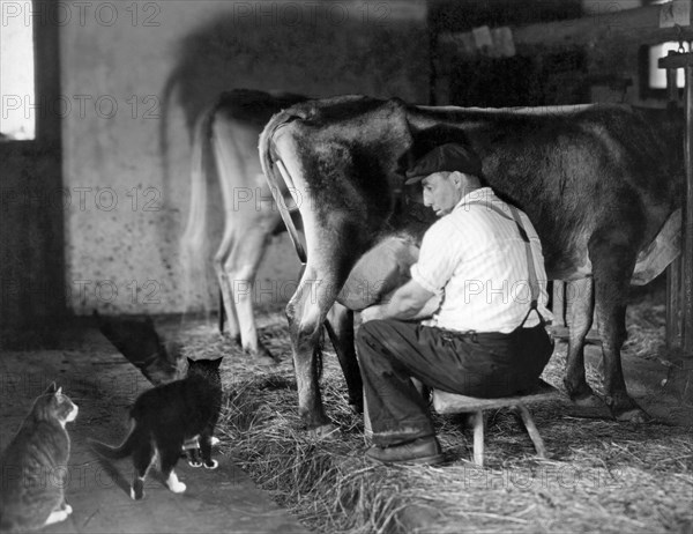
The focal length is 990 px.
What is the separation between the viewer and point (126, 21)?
7992 mm

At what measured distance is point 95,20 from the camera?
791 cm

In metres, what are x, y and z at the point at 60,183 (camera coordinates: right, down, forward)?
(-2.32, -0.68, 8.02)

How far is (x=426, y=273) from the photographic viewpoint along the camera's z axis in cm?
467

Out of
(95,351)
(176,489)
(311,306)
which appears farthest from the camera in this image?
(95,351)

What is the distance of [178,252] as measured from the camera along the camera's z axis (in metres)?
8.56

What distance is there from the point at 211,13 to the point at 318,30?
2.95 ft

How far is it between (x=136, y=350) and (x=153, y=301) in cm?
79

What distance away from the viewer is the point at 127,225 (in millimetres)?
8367

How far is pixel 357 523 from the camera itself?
4.61m

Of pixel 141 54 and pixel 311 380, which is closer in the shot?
pixel 311 380

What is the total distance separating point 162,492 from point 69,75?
14.2 ft

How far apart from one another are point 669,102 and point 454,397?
338 centimetres

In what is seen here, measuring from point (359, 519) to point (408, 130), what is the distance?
231 cm

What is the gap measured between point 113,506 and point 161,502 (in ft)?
0.71

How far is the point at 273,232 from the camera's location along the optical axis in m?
7.74

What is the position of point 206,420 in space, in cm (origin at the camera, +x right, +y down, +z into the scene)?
(-69, 75, 483)

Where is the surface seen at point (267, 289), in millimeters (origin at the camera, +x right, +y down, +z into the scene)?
(-723, 206, 9039)

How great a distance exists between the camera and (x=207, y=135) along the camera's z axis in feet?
25.2

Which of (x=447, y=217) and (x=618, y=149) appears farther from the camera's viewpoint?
(x=618, y=149)

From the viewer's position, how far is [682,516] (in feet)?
13.9

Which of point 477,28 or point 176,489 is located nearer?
point 176,489

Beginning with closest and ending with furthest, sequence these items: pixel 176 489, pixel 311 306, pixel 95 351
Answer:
pixel 176 489 < pixel 311 306 < pixel 95 351
